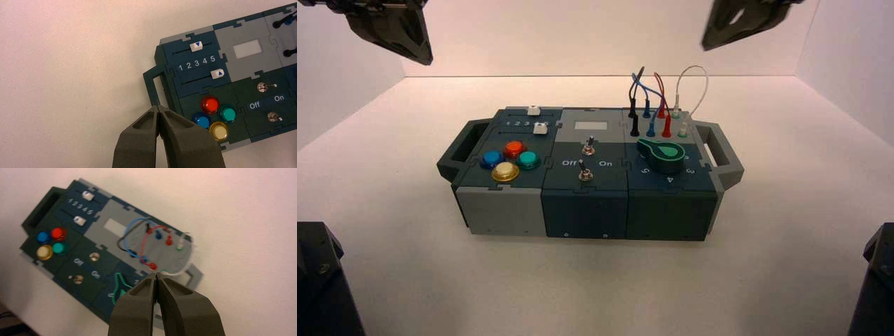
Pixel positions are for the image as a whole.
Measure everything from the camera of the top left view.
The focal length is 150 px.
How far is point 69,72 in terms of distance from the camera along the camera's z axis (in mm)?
347

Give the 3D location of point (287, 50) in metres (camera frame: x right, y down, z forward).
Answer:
(0.250, -0.063, 0.270)

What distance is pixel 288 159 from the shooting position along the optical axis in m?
0.34

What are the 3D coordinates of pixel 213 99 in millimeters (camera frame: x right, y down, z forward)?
(110, 23, 255)

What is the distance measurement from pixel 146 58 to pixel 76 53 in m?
0.16

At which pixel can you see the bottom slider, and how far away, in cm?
(217,73), 25.1 cm

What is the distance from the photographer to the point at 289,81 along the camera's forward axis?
10.55 inches

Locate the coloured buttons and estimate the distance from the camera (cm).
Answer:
[211,105], 25.2 cm

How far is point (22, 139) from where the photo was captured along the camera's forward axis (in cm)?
33.3

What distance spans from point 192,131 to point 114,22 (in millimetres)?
341

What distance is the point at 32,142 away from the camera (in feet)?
1.09

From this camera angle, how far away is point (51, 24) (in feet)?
1.17

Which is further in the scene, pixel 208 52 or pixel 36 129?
pixel 36 129

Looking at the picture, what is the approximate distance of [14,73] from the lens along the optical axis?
345 mm

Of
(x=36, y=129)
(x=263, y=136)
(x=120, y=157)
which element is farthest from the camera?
(x=36, y=129)

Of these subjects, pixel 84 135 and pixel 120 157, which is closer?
pixel 120 157

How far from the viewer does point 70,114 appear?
1.114 feet

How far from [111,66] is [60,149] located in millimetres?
218

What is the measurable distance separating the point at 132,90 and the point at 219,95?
0.594 ft
